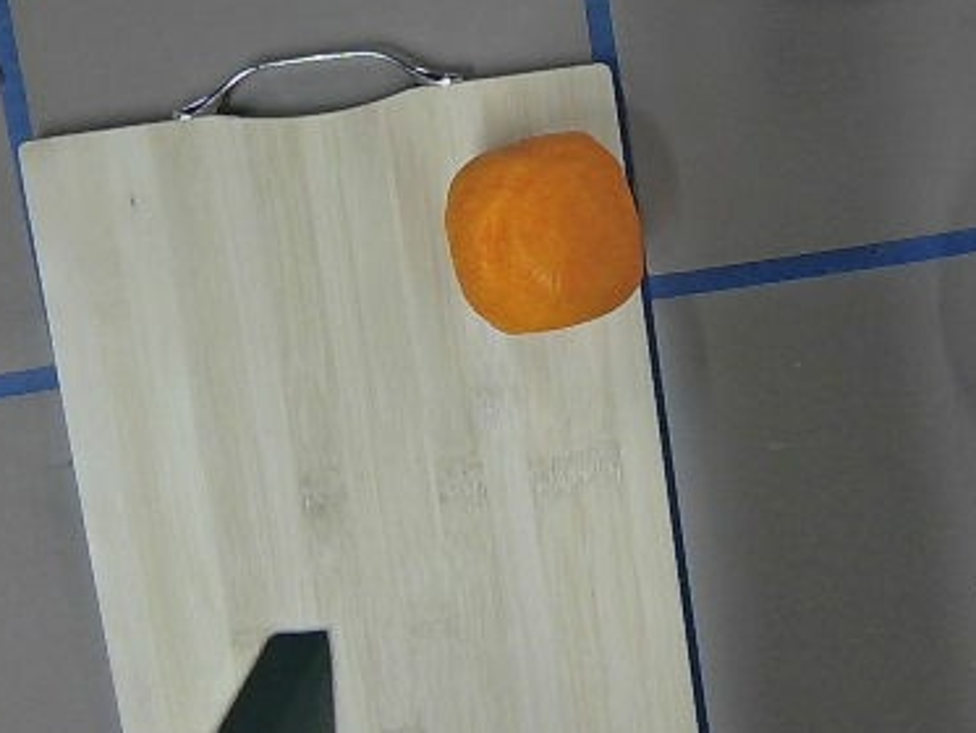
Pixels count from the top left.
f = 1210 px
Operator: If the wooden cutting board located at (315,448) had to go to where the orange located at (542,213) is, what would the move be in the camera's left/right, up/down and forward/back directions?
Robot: right 9.7 cm, up 9.6 cm, back 8.1 cm
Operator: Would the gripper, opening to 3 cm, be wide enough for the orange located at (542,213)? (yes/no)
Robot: no
